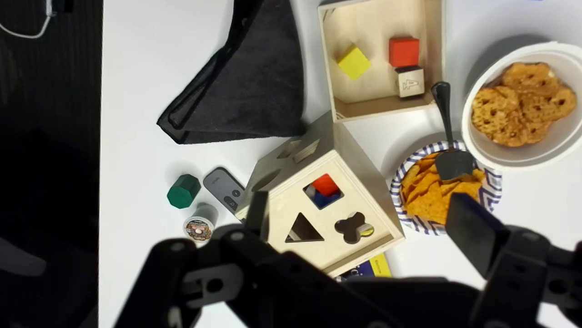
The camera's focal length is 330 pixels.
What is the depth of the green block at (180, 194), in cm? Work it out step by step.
Real size: about 5.3 cm
Endpoints: (173, 206), (193, 176)
Size in pixels = sqrt((193 - 173)^2 + (206 - 176)^2) = 36 px
Distance = focal length * real size / size in pixels = 330 * 5.3 / 36 = 48.6 cm
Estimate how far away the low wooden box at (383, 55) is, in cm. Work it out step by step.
Real size: about 14.0 cm
Endpoints: (325, 63), (444, 47)
Size in pixels = sqrt((444 - 325)^2 + (63 - 47)^2) = 120 px
Distance = focal length * real size / size in pixels = 330 * 14.0 / 120 = 38.5 cm
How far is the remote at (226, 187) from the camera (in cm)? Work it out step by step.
Real size: about 4.5 cm
Endpoints: (216, 198), (235, 179)
Size in pixels = sqrt((235 - 216)^2 + (198 - 179)^2) = 27 px
Distance = focal length * real size / size in pixels = 330 * 4.5 / 27 = 55.0 cm
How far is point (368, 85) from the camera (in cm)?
44.2
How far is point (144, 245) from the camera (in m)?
0.602
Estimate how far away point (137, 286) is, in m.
0.090
